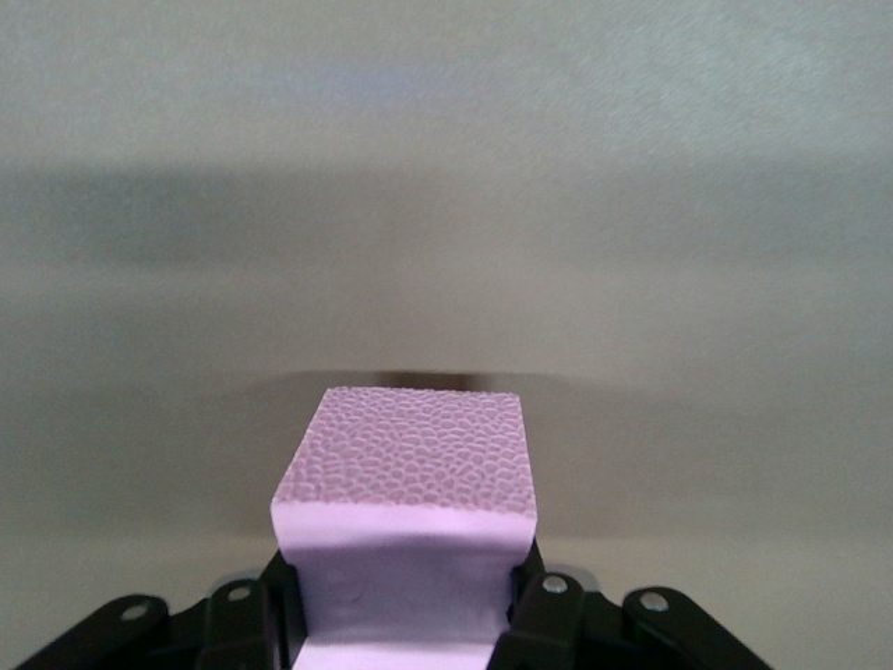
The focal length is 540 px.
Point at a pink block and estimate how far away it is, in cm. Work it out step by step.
Position in the image: (405, 503)
Edges: (272, 517), (535, 517)
Size in the image = 535 - 272 = 263 px
Actual size: about 5.8 cm
Depth = focal length * actual size / size in the image = 540 * 5.8 / 263 = 11.9 cm
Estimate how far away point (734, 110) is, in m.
0.163
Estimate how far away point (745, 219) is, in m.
0.174
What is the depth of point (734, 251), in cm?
17.7
